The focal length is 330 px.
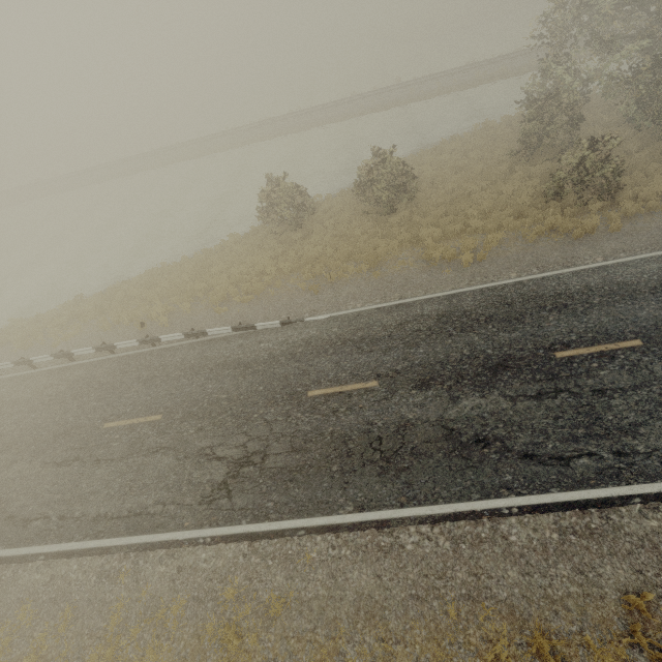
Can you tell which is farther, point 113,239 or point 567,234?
point 113,239

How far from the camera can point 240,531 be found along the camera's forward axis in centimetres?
833

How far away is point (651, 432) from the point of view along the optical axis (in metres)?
7.71

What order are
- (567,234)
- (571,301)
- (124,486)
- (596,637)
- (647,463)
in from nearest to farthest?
1. (596,637)
2. (647,463)
3. (124,486)
4. (571,301)
5. (567,234)

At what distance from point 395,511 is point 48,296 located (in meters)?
24.7

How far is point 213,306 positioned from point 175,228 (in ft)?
40.6

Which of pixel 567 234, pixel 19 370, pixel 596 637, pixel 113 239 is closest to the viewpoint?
pixel 596 637

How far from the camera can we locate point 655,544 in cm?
656

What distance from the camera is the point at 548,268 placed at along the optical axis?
486 inches

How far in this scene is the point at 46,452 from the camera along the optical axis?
11.4m

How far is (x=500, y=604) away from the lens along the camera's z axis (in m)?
6.48

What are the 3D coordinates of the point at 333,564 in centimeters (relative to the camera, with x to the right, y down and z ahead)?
(6, 532, 754)

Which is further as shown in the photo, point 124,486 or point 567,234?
point 567,234

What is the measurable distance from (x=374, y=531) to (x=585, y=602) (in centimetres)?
409

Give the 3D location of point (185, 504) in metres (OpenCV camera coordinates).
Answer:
(-3.98, 4.75, 9.07)

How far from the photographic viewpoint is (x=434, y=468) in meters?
8.26

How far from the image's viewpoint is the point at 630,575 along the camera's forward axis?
20.8 ft

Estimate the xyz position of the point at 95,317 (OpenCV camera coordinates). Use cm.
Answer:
(-1229, -73, 1728)

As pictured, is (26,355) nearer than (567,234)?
No

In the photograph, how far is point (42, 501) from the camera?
10.1 meters

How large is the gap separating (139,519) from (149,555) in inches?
40.2

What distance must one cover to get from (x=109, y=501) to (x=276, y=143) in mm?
33724
